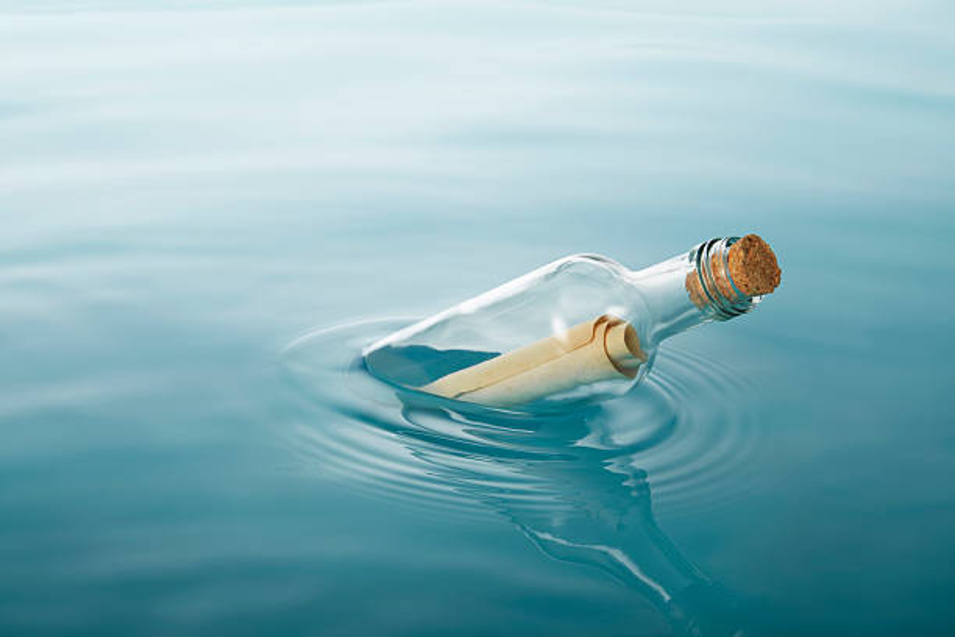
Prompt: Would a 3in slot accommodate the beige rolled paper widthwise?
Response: Yes.

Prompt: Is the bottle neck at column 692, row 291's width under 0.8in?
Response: No.

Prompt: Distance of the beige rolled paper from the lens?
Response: 32.1in.

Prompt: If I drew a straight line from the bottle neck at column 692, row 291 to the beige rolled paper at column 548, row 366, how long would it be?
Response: 3.1in.

